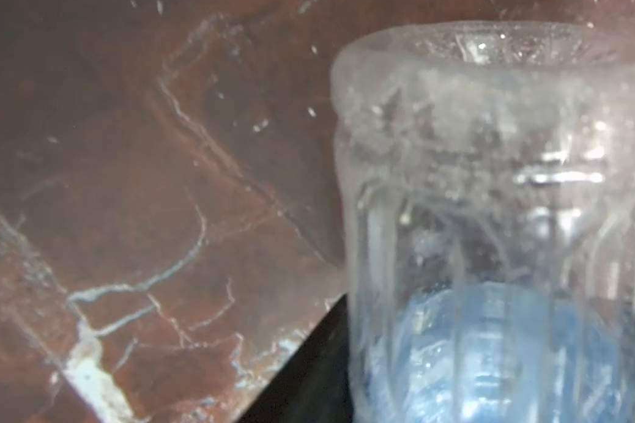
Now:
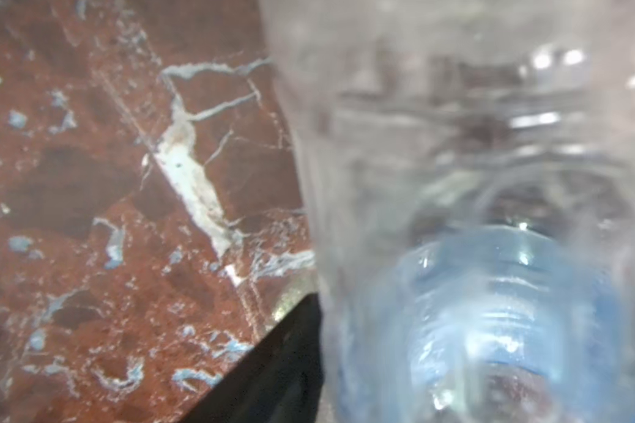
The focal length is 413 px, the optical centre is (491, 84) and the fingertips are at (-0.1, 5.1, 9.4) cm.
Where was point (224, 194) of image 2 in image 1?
[133, 396]
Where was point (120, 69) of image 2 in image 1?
[28, 302]
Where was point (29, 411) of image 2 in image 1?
out of view
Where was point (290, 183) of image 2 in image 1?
[194, 377]
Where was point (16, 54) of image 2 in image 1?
out of view
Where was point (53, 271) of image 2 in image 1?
out of view
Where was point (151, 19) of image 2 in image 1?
[55, 256]
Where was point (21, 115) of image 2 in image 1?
out of view
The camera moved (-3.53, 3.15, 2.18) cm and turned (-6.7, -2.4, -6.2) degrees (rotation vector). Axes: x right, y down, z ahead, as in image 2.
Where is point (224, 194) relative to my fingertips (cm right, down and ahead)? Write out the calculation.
Match in image 1: (133, 396)
Lens distortion: small, but non-square pixels can throw off triangulation
Depth by eye: about 11.2 cm
Right of the camera: about -7.2 cm
Down from the camera: about 2.8 cm
Offset = (right, down, depth) - fingertips = (-7.2, 2.8, 11.2) - (-0.1, 5.1, 9.4) = (-7.1, -2.3, 1.8) cm
Is that point where the fingertips would close? no
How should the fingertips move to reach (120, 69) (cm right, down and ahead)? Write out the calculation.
Match in image 1: (28, 302)
Lens distortion: small, but non-square pixels can throw off triangulation
Depth by eye: about 10.0 cm
Right of the camera = (x - centre x) * depth / focal length = (120 - 491) * 10.0 / 413 = -9.0 cm
Down from the camera = (y - centre y) * depth / focal length = (69 - 84) * 10.0 / 413 = -0.4 cm
Offset = (right, down, depth) - fingertips = (-9.0, -0.4, 10.0) - (-0.1, 5.1, 9.4) = (-8.9, -5.5, 0.6) cm
Is that point where the fingertips would close? no
